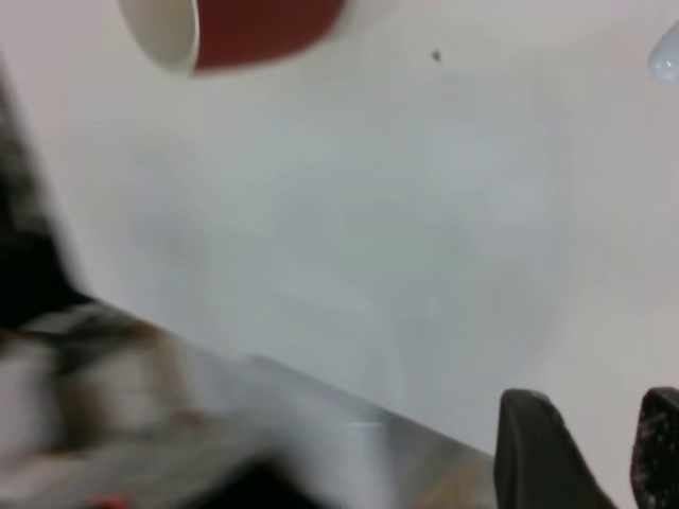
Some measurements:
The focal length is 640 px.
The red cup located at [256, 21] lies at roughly 28.2 centimetres from the camera.
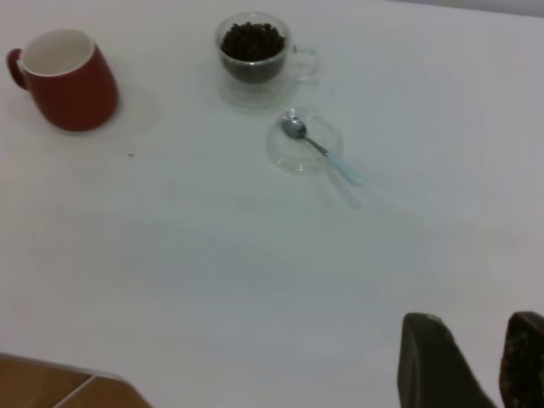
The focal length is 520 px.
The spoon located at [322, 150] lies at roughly 58.4 centimetres from the camera.
